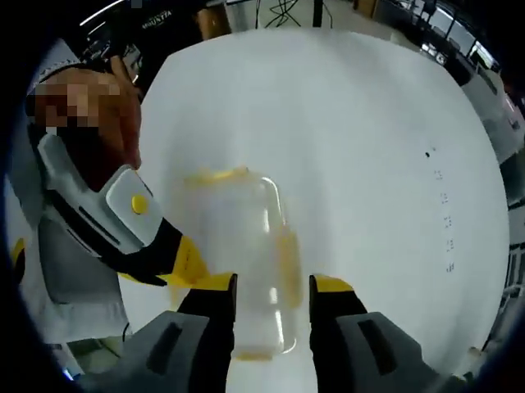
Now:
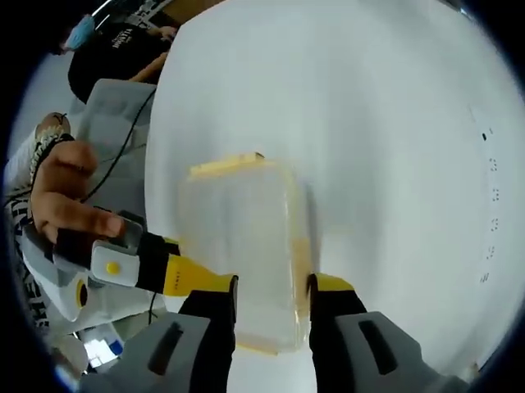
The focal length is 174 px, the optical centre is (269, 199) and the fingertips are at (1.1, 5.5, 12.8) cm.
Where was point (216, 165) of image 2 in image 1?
[209, 174]
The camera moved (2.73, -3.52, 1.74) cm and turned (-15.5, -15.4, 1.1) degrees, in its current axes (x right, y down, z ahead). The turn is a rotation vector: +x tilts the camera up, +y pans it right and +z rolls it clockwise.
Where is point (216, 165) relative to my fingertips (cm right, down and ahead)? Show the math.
Same point in image 1: (209, 174)
Lens distortion: small
Corrected for the turn = (209, 174) rotated by (15.5, 15.4, -1.1) degrees = (255, 126)
Parallax in x = 255 - 216 = 39 px
Pixels from centre = 255 - 269 = -14 px
Depth = (focal length * move right - pixels from centre * move ahead) / parallax = (174 * 2.73 - (-14) * 1.74) / 39 = (475.02 - (-24.36)) / 39 = 499.38 / 39 = 12.8 cm
Right of the camera: about -4.1 cm
Down from the camera: about -2.6 cm
Offset = (right, down, depth) - fingertips = (-4.1, -2.6, 12.8) - (1.1, 5.5, 12.8) = (-5.2, -8.1, 0.0) cm
Between the fingers? no
